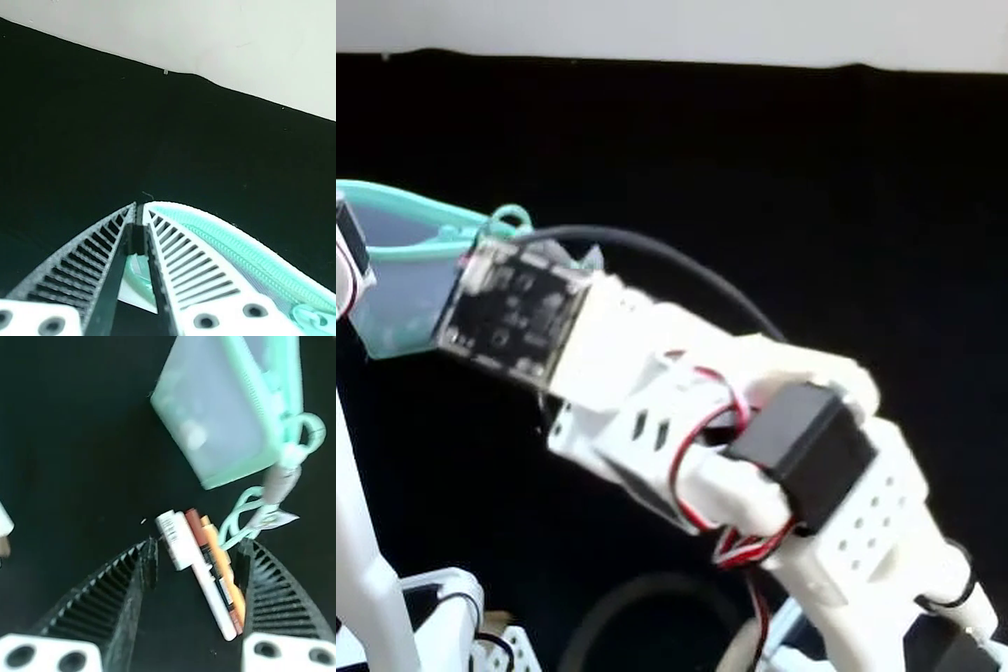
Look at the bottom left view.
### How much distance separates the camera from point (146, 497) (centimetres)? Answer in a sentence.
Measured from the camera, point (146, 497) is 36.8 cm away.

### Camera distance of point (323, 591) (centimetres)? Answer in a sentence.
Relative to the camera, point (323, 591) sits at a depth of 40.7 cm.

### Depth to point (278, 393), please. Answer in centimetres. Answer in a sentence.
From the viewpoint of this photo, point (278, 393) is 20.9 cm away.

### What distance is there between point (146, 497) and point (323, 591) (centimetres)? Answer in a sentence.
Measured point to point, point (146, 497) and point (323, 591) are 25.6 cm apart.

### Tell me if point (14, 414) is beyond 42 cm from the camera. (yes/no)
no

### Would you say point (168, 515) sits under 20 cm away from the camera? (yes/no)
no

